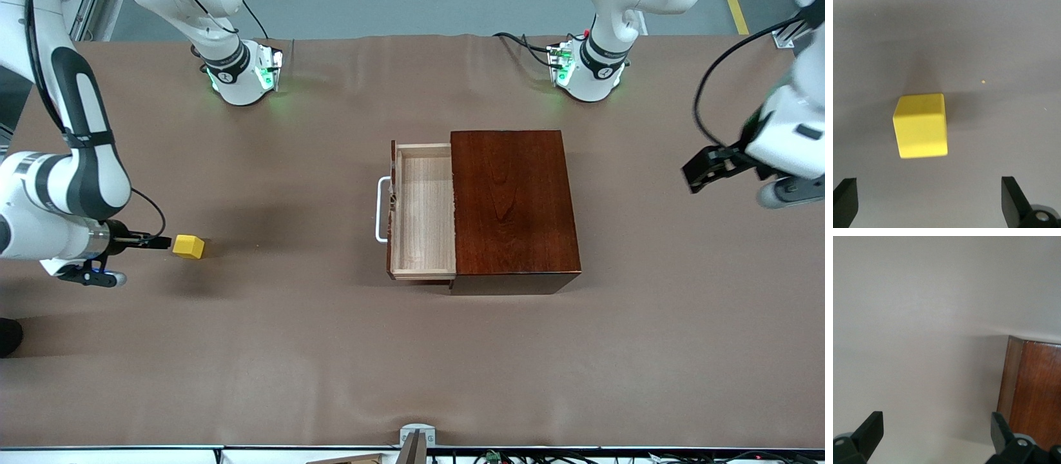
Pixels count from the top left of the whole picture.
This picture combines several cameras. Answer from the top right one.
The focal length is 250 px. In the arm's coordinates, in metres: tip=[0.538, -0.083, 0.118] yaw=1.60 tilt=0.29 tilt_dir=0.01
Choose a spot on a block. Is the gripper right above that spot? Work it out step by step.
Block: pixel (922, 125)
Spot straight below the gripper: (934, 120)
Offset right in the picture ≈ -0.011 m
Offset up in the picture ≈ -0.006 m
Picture right, in the arm's axes = (cos(yaw), sin(yaw)) = (cos(1.60), sin(1.60)) = (-0.029, 1.000)
Picture up, in the arm's axes = (-sin(yaw), cos(yaw)) = (-1.000, -0.029)
Move = offset right · picture right + offset up · picture up = -0.011 · (-0.029, 1.000) + (-0.006) · (-1.000, -0.029) = (0.006, -0.011) m
New position = tip + move = (0.538, -0.083) + (0.006, -0.011) = (0.544, -0.094) m
Distance to move = √(0.006² + (-0.011)²) = 0.013 m
Lined up (within 0.02 m)? 0.013 < 0.02, so yes
